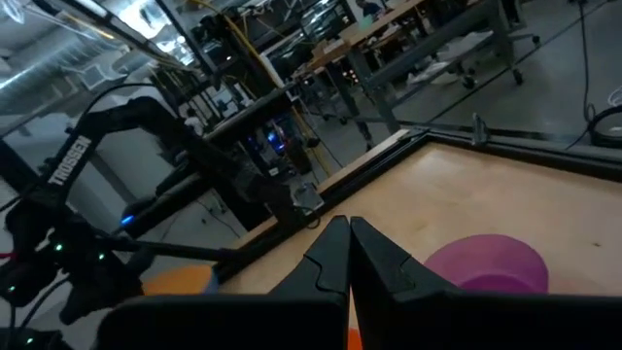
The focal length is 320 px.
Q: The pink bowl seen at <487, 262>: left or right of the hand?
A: Right
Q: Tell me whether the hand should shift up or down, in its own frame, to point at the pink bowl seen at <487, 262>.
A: Down
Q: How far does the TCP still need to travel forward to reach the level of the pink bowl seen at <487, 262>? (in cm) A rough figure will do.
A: 19 cm
